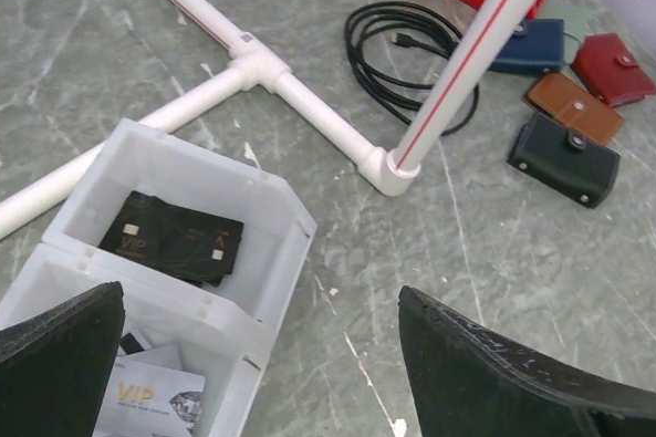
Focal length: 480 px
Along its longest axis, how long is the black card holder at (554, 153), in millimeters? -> Around 110 mm
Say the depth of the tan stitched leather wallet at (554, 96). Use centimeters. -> Around 56.2 cm
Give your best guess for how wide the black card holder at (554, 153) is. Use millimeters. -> Around 67 mm
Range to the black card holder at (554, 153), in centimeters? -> Around 51.3 cm
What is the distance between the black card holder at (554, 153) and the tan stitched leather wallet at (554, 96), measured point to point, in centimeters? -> Around 9.5 cm
